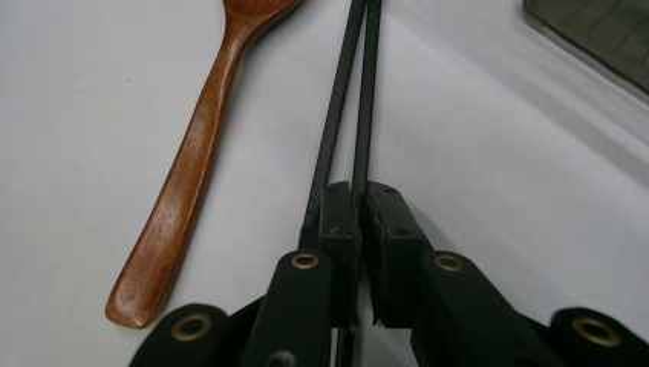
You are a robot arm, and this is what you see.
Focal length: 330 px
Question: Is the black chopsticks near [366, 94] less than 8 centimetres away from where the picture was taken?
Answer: Nope

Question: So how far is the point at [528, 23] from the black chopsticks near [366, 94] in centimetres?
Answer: 7.7

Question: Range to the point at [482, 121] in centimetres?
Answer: 12.4

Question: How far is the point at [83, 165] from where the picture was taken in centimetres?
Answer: 12.5

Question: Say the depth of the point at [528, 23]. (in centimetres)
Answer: 13.8

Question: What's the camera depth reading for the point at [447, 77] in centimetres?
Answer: 13.1

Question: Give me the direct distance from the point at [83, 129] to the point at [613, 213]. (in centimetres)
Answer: 19.6

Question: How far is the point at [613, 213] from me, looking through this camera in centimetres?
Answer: 11.0

